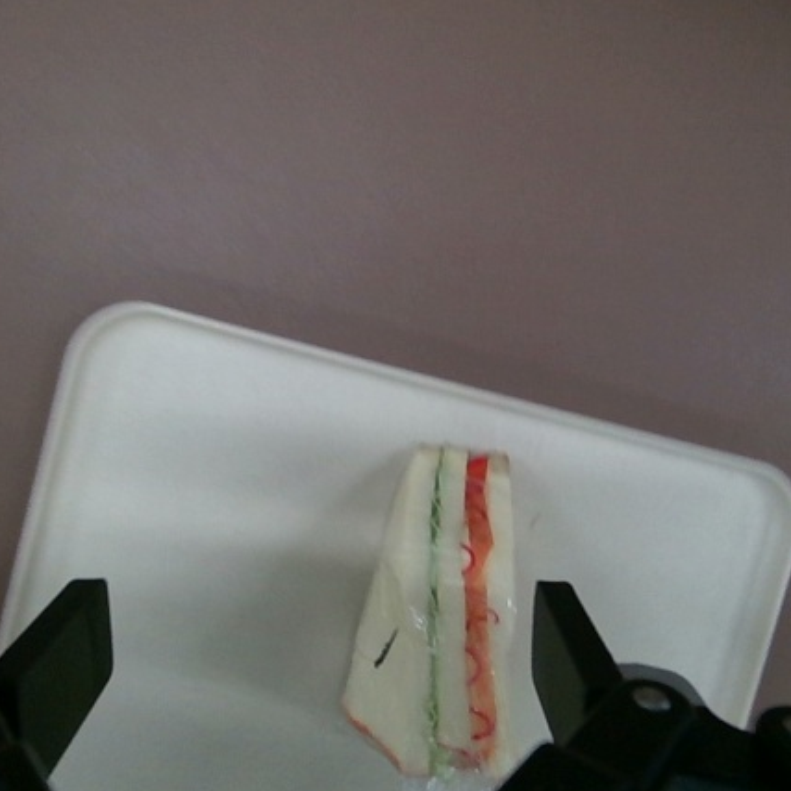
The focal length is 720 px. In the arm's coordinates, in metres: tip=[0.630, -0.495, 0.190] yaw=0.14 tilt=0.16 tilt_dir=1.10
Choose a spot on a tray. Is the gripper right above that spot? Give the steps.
Tray: pixel (212, 445)
Spot straight below the gripper: (317, 456)
Gap right in the image ≈ -0.051 m
Gap up in the image ≈ 0.007 m
Image right, in the arm's axes = (cos(yaw), sin(yaw)) = (cos(0.14), sin(0.14)) = (0.990, 0.140)
Image up, in the arm's axes = (-sin(yaw), cos(yaw)) = (-0.140, 0.990)
Move = gap right × image right + gap up × image up = -0.051 × (0.990, 0.140) + 0.007 × (-0.140, 0.990) = (-0.051, 0.000) m
Goal = tip + move = (0.630, -0.495) + (-0.051, 0.000) = (0.579, -0.495) m
Distance to move = √((-0.051)² + 0.000²) = 0.051 m
Lined up (within 0.02 m)? 0.051 ≥ 0.02, so no
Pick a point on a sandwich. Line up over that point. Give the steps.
Sandwich: pixel (441, 632)
Spot straight below the gripper: (317, 456)
Gap right in the image ≈ 0.050 m
Gap up in the image ≈ -0.064 m
Image right, in the arm's axes = (cos(yaw), sin(yaw)) = (cos(0.14), sin(0.14)) = (0.990, 0.140)
Image up, in the arm's axes = (-sin(yaw), cos(yaw)) = (-0.140, 0.990)
Move = gap right × image right + gap up × image up = 0.050 × (0.990, 0.140) + (-0.064) × (-0.140, 0.990) = (0.058, -0.056) m
Goal = tip + move = (0.630, -0.495) + (0.058, -0.056) = (0.688, -0.551) m
Distance to move = √(0.058² + (-0.056)²) = 0.081 m
Lined up already (within 0.02 m)? 0.081 ≥ 0.02, so no
